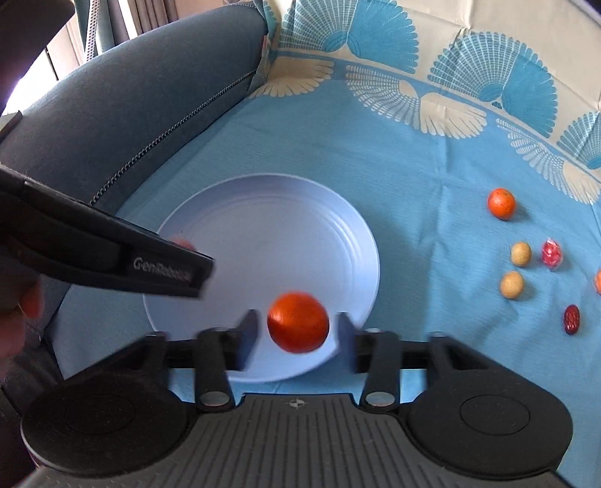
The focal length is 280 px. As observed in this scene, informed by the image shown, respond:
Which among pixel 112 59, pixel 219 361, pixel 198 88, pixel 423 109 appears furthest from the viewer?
pixel 423 109

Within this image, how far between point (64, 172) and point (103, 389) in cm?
26.8

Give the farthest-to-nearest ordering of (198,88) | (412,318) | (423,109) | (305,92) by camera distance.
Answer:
(305,92) > (423,109) > (198,88) > (412,318)

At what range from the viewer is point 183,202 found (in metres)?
0.256

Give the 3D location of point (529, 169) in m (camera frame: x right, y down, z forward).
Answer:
(0.368, -0.132, 0.323)

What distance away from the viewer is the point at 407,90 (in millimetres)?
419

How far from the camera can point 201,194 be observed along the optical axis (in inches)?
10.39

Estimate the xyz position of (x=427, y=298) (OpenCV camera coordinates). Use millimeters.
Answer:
(113, 41, 227)

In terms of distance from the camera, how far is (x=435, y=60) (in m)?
0.373

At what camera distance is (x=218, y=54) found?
352 mm

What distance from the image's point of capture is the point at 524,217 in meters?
0.272

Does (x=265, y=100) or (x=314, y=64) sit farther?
(x=314, y=64)

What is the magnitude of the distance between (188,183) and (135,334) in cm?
17.6

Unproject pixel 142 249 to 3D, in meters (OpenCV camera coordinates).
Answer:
(-0.056, -0.001, 0.090)

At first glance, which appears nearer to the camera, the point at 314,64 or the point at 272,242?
the point at 272,242

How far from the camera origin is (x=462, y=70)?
36.3 cm

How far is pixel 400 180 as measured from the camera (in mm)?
308

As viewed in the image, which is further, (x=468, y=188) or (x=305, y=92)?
(x=305, y=92)

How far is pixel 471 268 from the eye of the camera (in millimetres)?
241

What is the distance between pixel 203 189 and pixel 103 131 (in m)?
0.139

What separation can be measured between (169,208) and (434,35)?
50.6 cm

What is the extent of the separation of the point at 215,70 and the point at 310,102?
0.534 ft

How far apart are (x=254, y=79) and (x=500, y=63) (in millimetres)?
464
